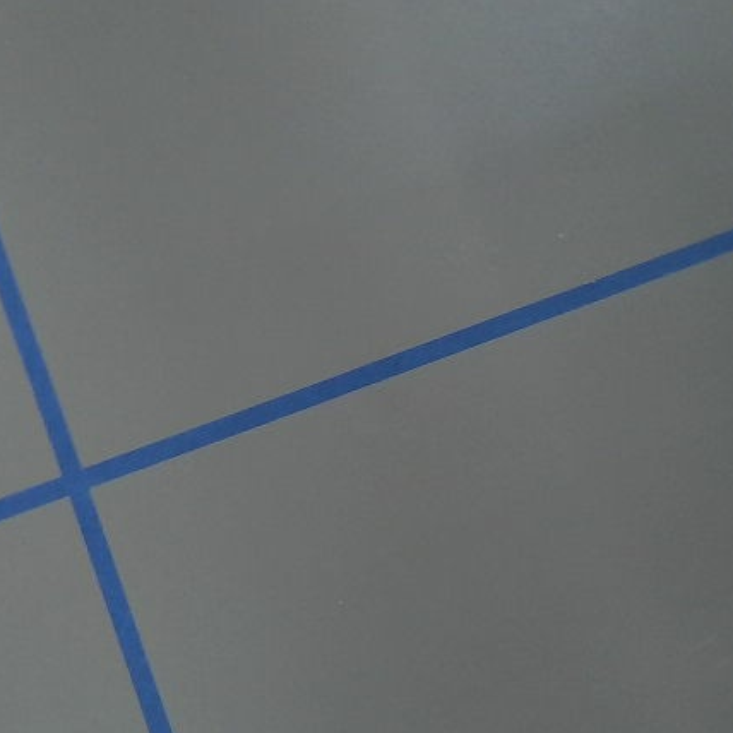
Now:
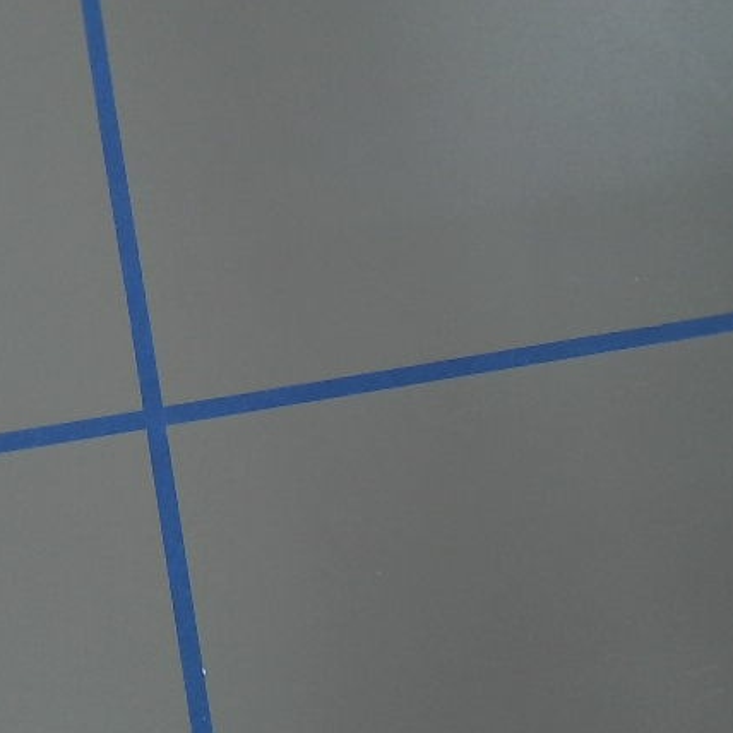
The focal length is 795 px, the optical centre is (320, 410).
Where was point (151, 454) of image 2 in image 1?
[79, 522]
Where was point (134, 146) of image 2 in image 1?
[0, 197]
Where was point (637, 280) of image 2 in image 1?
[562, 237]
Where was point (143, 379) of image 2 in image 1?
[55, 444]
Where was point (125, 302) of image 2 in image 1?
[22, 365]
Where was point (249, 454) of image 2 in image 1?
[181, 502]
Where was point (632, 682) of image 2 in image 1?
[627, 666]
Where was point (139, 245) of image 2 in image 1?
[25, 302]
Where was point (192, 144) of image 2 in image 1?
[61, 183]
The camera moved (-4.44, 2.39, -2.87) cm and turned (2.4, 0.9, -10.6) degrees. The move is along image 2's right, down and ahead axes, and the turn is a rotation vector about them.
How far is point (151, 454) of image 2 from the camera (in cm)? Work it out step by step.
Match in image 1: (79, 522)
Lens distortion: small
With the camera's turn undone = (79, 522) rotated by (-2.4, -0.9, 10.6) degrees = (44, 509)
Shift in x = 44 - 151 = -107 px
Pixels from centre = 44 - 320 = -276 px
Depth = (focal length * move right - pixels from centre * move ahead) / shift = (795 * (-4.44) - (-276) * (-2.87)) / (-107) = (-3529.8 - 792.12) / (-107) = -4321.92 / (-107) = 40.4 cm
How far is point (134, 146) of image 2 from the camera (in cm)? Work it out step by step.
Match in image 1: (0, 197)
Lens distortion: small
With the camera's turn undone = (0, 197) rotated by (-2.4, -0.9, 10.6) degrees = (31, 175)
Shift in x = 31 - 134 = -103 px
Pixels from centre = 31 - 320 = -289 px
Depth = (focal length * move right - pixels from centre * move ahead) / shift = (795 * (-4.44) - (-289) * (-2.87)) / (-103) = (-3529.8 - 829.43) / (-103) = -4359.23 / (-103) = 42.3 cm
